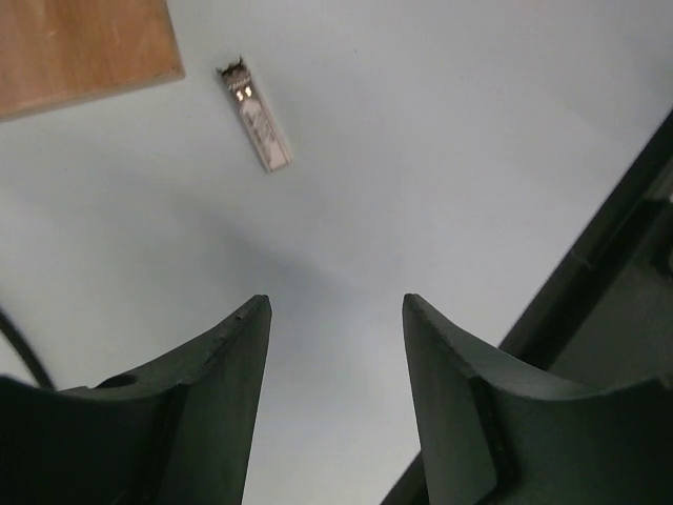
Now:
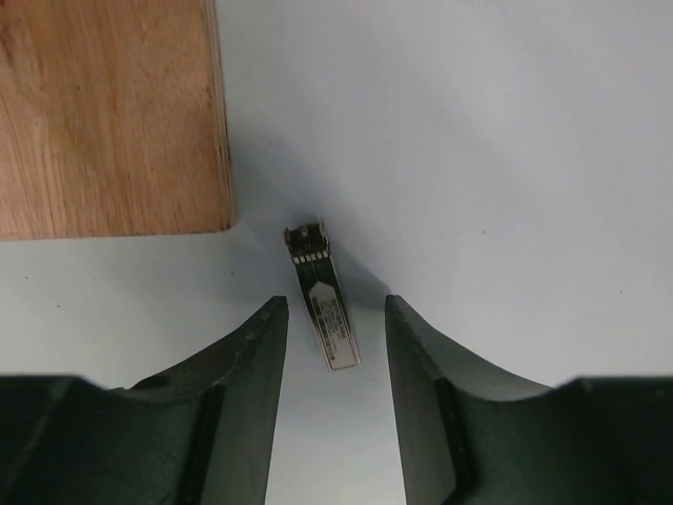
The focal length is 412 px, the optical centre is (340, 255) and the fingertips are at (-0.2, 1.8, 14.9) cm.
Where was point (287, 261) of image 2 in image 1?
[222, 90]
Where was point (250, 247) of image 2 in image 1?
[196, 87]
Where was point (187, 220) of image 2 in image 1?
[150, 66]
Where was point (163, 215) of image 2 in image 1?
[131, 65]
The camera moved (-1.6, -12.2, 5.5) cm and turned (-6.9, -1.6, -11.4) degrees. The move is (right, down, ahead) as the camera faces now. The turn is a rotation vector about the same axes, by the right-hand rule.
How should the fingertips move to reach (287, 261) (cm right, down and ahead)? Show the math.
Same point in image 1: (222, 90)
Lens distortion: small
With the camera's turn undone = (222, 90) rotated by (6.9, 1.6, 11.4) degrees = (269, 10)
Shift in y = 10 - 261 = -251 px
Pixels from centre = 10 - 255 = -245 px
Depth = (focal length * move down - pixels from centre * move ahead) / shift = (412 * (-12.2) - (-245) * 5.5) / (-251) = (-5026.4 - (-1347.5)) / (-251) = -3678.9 / (-251) = 14.7 cm
Right of the camera = (x - centre x) * depth / focal length = (287 - 340) * 14.7 / 412 = -1.9 cm
Down from the camera = (y - centre y) * depth / focal length = (261 - 255) * 14.7 / 412 = 0.2 cm
From the fingertips = (right, down, depth) - fingertips = (-1.9, 0.2, 14.7) - (-0.2, 1.8, 14.9) = (-1.7, -1.6, -0.2) cm
Between the fingers? maybe
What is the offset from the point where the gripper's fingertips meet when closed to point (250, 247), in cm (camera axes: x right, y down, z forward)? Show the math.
Same point in image 1: (196, 87)
Lens distortion: small
With the camera's turn undone = (196, 87) rotated by (6.9, 1.6, 11.4) degrees = (243, 2)
Shift in y = 2 - 247 = -245 px
Pixels from centre = 2 - 255 = -253 px
Depth = (focal length * move down - pixels from centre * move ahead) / shift = (412 * (-12.2) - (-253) * 5.5) / (-245) = (-5026.4 - (-1391.5)) / (-245) = -3634.9 / (-245) = 14.8 cm
Right of the camera = (x - centre x) * depth / focal length = (250 - 340) * 14.8 / 412 = -3.2 cm
Down from the camera = (y - centre y) * depth / focal length = (247 - 255) * 14.8 / 412 = -0.3 cm
From the fingertips = (right, down, depth) - fingertips = (-3.2, -0.3, 14.8) - (-0.2, 1.8, 14.9) = (-3.0, -2.1, -0.1) cm
Between the fingers? no
